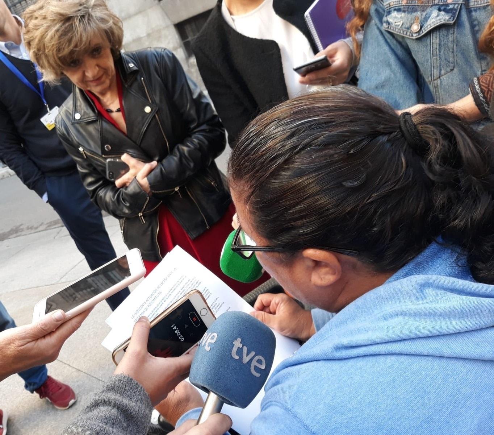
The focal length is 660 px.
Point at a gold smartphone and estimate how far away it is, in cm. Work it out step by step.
Location: (176, 327)
Endpoints: (115, 364), (208, 307)
Size in the image = sqrt((208 - 115)**2 + (364 - 307)**2) = 109 px
Actual size ~ 12.9 cm
Depth = focal length * actual size / size in the image = 660 * 12.9 / 109 = 78.1 cm
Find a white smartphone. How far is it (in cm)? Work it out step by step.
Location: (93, 286)
Endpoints: (32, 318), (142, 262)
Size in the image = sqrt((142 - 32)**2 + (318 - 262)**2) = 123 px
Actual size ~ 15.3 cm
Depth = focal length * actual size / size in the image = 660 * 15.3 / 123 = 82.1 cm
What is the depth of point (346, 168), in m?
0.632
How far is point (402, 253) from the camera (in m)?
0.655
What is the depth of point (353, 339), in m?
0.601
